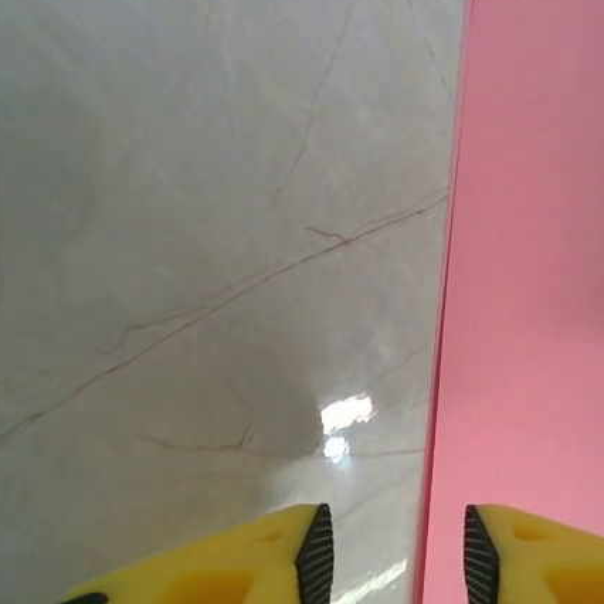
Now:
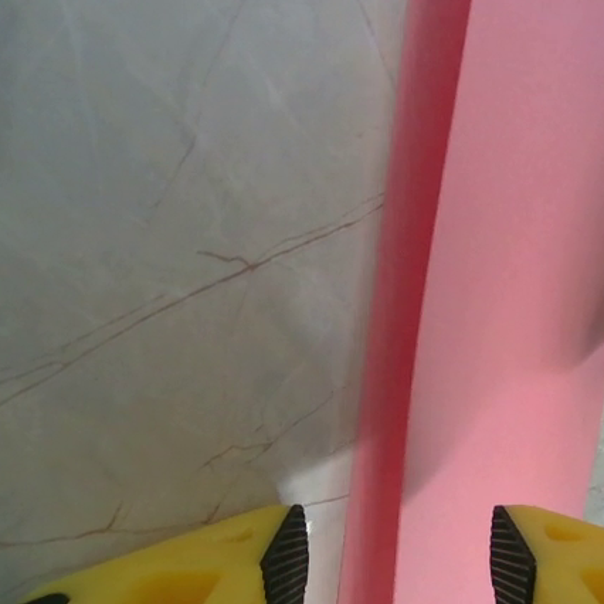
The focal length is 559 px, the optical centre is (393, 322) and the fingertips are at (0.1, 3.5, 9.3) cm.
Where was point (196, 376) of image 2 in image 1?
[304, 327]
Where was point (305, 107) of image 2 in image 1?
[385, 119]
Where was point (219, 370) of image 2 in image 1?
[321, 325]
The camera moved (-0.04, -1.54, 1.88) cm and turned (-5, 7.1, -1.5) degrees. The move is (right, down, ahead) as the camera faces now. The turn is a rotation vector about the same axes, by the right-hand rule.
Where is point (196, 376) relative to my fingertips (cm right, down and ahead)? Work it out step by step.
Match in image 1: (304, 327)
Lens distortion: small
With the camera's turn undone = (304, 327) rotated by (5, -7.1, 1.5) degrees = (231, 274)
Disparity in y = 274 - 376 = -102 px
Pixels from centre = 274 - 322 = -48 px
Depth = (focal length × move down - pixels from centre × move ahead) / disparity = (559 × (-1.54) - (-48) × 1.88) / (-102) = (-860.86 - (-90.24)) / (-102) = -770.62 / (-102) = 7.6 cm
Right of the camera = (x - centre x) × depth / focal length = (196 - 393) × 7.6 / 559 = -2.7 cm
Down from the camera = (y - centre y) × depth / focal length = (376 - 322) × 7.6 / 559 = 0.7 cm
Offset = (right, down, depth) - fingertips = (-2.7, 0.7, 7.6) - (0.1, 3.5, 9.3) = (-2.8, -2.8, -1.7) cm
Would closing now pinch that exact spot? no
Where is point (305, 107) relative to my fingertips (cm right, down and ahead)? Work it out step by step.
Match in image 1: (385, 119)
Lens distortion: small
With the camera's turn undone = (385, 119) rotated by (5, -7.1, 1.5) degrees = (320, 59)
Disparity in y = 59 - 107 = -48 px
Pixels from centre = 59 - 322 = -263 px
Depth = (focal length × move down - pixels from centre × move ahead) / disparity = (559 × (-1.54) - (-263) × 1.88) / (-48) = (-860.86 - (-494.44)) / (-48) = -366.42 / (-48) = 7.6 cm
Right of the camera = (x - centre x) × depth / focal length = (305 - 393) × 7.6 / 559 = -1.2 cm
Down from the camera = (y - centre y) × depth / focal length = (107 - 322) × 7.6 / 559 = -2.9 cm
Offset = (right, down, depth) - fingertips = (-1.2, -2.9, 7.6) - (0.1, 3.5, 9.3) = (-1.3, -6.4, -1.7) cm
Would closing now pinch that exact spot? no
